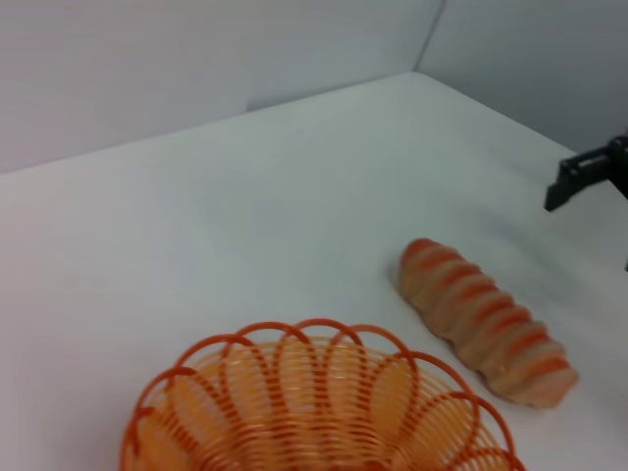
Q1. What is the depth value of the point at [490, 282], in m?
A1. 0.395m.

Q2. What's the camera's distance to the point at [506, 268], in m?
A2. 0.490m.

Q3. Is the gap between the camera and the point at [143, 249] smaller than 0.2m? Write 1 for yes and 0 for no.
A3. 0

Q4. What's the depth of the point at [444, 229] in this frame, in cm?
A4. 51.3cm.

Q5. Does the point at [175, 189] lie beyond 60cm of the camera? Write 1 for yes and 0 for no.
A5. 0

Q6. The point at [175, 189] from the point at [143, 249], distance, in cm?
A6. 7.6cm.

